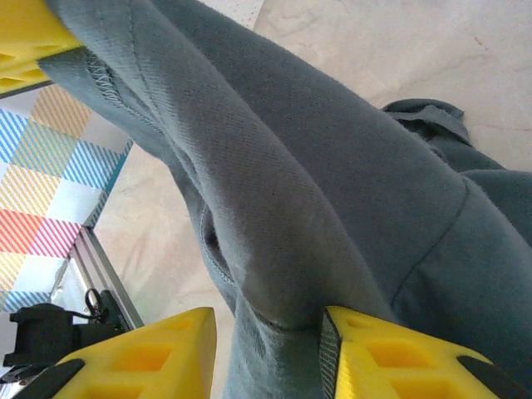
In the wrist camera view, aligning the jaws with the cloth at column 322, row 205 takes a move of 1 cm right and 3 cm up.
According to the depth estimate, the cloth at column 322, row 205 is 8 cm from the camera.
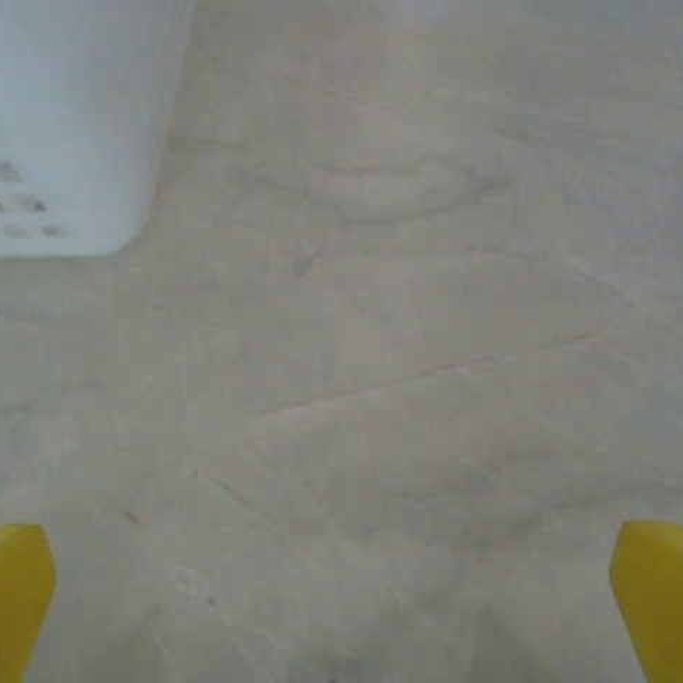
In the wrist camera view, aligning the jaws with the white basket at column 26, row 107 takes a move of 6 cm left and 7 cm up.
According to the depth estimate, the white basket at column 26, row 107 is 11 cm from the camera.
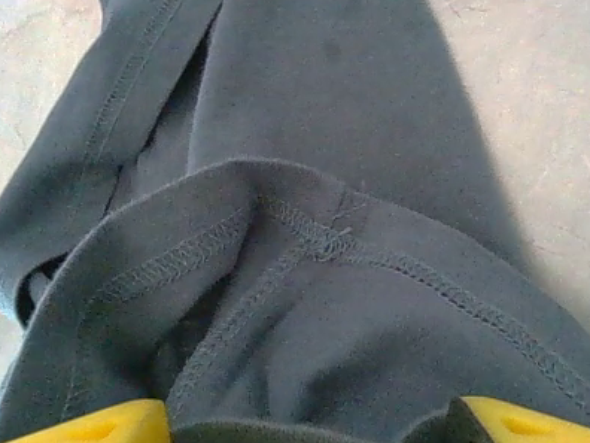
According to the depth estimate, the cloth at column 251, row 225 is 15 cm from the camera.
